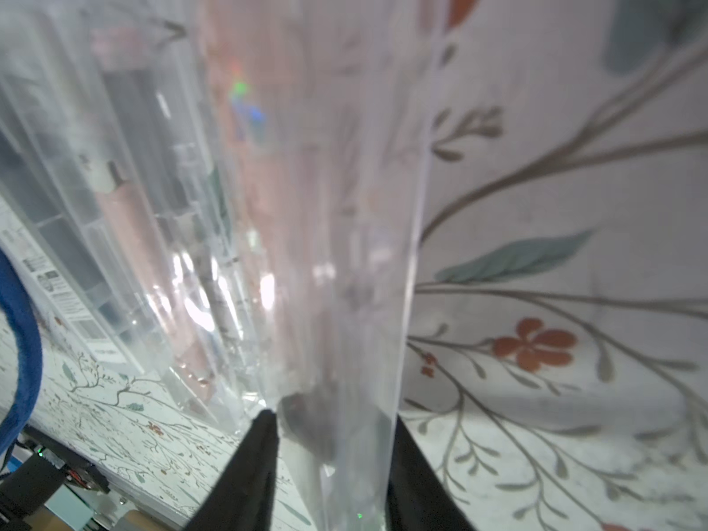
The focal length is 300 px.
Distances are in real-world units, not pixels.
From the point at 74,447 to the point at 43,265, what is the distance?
1.498 ft

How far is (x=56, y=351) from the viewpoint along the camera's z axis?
20.7cm

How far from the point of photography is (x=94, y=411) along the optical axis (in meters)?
0.25

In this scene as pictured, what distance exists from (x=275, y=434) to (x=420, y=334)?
5.3 centimetres

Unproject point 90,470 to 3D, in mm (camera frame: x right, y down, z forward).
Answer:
(-377, 274, 395)

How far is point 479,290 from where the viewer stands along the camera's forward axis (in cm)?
7.2

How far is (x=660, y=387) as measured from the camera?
0.07 metres

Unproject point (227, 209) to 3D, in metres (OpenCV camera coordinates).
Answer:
(-0.036, -0.015, 0.081)

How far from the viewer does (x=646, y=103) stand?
0.05m

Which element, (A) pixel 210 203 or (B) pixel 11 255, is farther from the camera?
(B) pixel 11 255

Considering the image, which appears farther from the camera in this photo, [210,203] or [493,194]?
[210,203]

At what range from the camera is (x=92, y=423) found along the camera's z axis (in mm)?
277

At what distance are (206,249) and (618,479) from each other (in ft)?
0.44

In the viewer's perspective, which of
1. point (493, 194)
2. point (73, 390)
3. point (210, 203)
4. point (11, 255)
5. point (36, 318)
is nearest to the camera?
point (493, 194)

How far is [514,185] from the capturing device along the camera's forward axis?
0.06 m

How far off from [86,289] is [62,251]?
0.01m

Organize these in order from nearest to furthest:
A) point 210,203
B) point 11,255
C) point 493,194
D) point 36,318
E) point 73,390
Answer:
point 493,194, point 210,203, point 11,255, point 36,318, point 73,390

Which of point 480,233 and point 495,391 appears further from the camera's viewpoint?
point 495,391

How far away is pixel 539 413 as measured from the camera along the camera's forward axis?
8.5cm

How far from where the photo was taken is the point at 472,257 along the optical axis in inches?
2.70

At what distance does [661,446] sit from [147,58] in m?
0.15

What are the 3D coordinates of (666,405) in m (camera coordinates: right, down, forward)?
(0.069, 0.029, 0.073)

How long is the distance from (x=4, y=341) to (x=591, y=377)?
416mm
